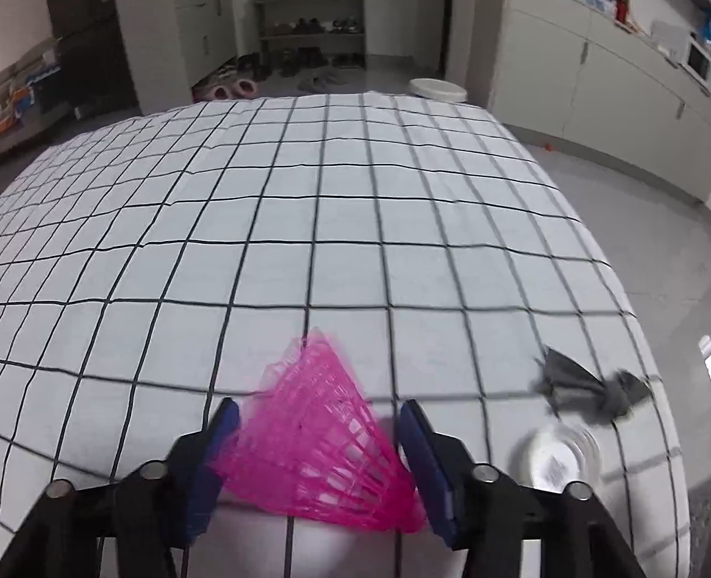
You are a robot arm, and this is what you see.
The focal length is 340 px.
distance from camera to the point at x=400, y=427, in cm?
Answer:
It's 11.1 cm away.
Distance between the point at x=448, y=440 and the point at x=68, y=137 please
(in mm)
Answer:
2949 mm
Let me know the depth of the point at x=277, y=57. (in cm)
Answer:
Estimated at 215.9 cm.
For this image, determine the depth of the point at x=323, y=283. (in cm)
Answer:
Depth: 17.4 cm.
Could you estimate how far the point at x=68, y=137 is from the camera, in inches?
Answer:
67.0 in or so.
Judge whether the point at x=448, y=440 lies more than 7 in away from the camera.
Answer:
no
